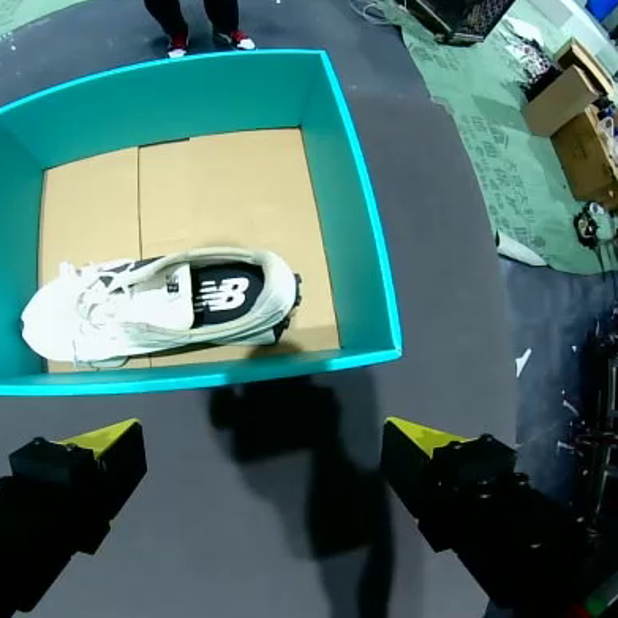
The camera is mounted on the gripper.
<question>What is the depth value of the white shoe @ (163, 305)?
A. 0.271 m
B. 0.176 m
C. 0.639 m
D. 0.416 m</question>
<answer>A</answer>
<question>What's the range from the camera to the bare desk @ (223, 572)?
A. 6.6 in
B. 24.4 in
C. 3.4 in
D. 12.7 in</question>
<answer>D</answer>
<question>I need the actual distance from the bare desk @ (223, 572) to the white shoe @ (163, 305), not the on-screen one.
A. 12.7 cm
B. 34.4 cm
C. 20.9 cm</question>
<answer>B</answer>
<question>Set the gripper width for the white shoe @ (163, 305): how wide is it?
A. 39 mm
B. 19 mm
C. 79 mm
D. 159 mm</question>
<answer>C</answer>
